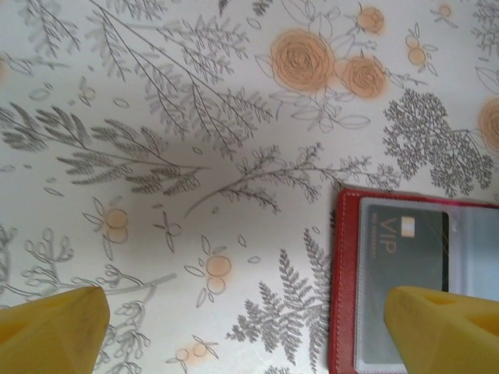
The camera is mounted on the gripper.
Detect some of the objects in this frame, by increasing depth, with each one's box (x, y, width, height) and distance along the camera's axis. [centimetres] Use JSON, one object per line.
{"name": "red leather card holder", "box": [328, 189, 169, 185], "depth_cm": 16.3}
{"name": "gray VIP card", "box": [356, 198, 93, 173], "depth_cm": 17.2}

